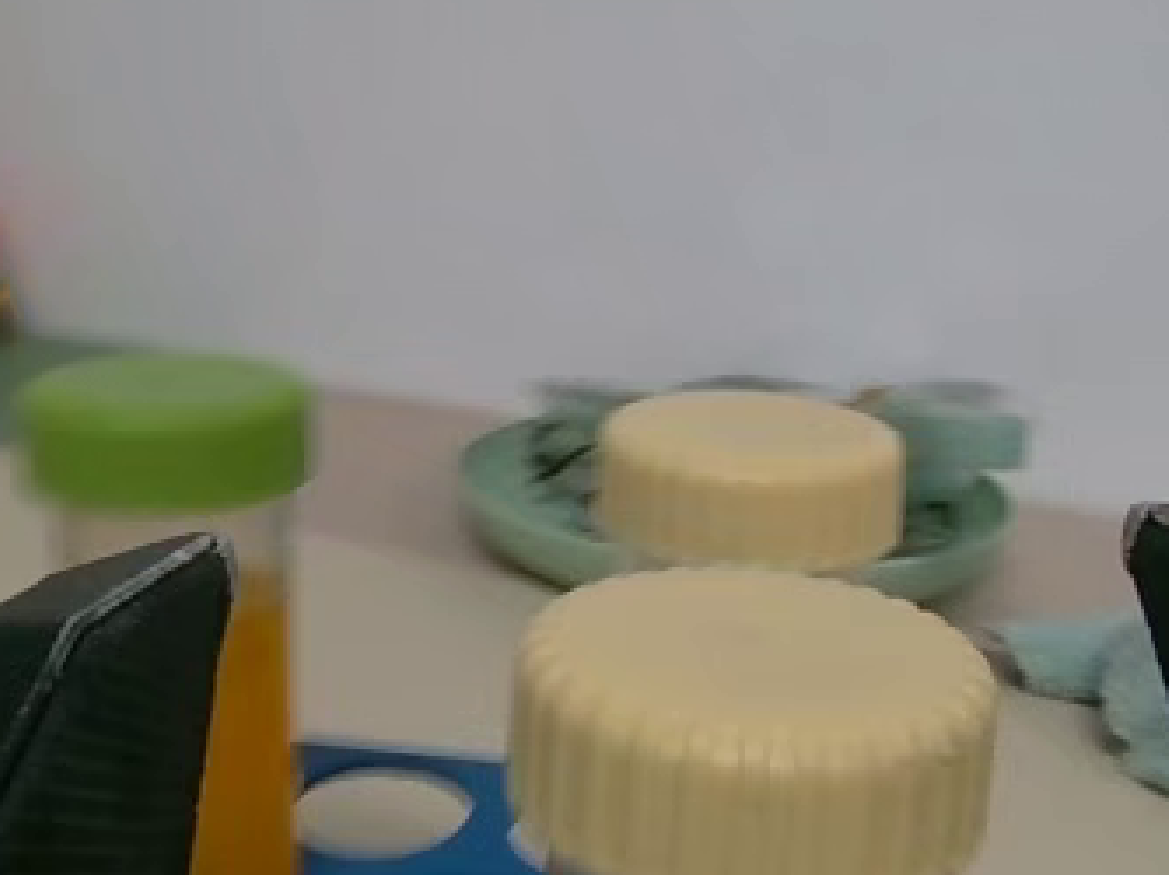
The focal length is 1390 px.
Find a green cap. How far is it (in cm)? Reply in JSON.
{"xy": [138, 432], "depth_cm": 14.7}
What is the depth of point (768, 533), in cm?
14.1
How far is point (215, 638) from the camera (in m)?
0.096
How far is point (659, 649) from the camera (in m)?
0.094
